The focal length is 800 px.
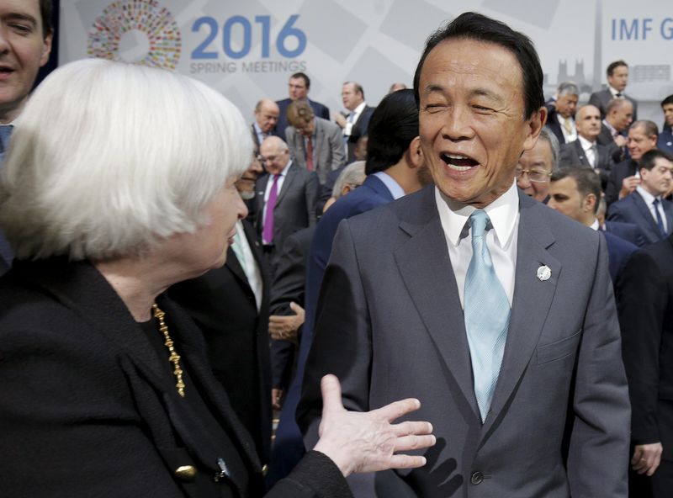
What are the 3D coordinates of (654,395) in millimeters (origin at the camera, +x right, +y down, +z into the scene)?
(1209, 557, 3020)

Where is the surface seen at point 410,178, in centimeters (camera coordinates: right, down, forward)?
(26, -25, 278)

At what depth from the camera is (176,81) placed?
4.41 ft

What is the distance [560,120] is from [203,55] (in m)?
6.02

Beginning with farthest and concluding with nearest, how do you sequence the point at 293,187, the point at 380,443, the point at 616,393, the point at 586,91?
1. the point at 586,91
2. the point at 293,187
3. the point at 616,393
4. the point at 380,443

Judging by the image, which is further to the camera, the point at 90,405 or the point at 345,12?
the point at 345,12

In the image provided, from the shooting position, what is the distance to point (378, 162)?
281 centimetres

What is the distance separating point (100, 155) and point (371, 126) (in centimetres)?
172

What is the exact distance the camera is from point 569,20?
11.5 meters

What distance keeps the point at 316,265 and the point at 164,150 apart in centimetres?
117

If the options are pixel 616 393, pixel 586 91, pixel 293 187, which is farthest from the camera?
pixel 586 91

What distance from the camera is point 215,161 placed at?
4.36ft

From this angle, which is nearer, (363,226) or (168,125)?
(168,125)

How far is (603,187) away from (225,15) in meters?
6.86

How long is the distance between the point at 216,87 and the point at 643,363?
35.4 feet

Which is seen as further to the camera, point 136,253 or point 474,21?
point 474,21

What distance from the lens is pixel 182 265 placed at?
1.42 m

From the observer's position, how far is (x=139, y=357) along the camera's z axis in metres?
1.25

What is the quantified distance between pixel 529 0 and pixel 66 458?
1165cm

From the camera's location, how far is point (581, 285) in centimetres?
171

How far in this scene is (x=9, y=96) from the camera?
190cm

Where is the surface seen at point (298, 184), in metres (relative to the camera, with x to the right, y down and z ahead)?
(-0.40, -0.68, 8.35)

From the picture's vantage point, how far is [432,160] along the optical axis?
170 centimetres
